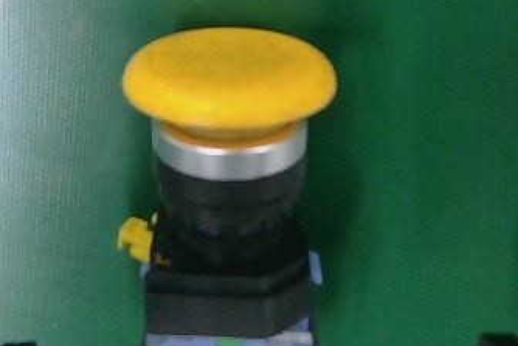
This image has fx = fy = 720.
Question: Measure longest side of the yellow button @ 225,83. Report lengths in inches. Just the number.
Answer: 1.6

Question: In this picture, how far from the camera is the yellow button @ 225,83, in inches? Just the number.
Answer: 5.3

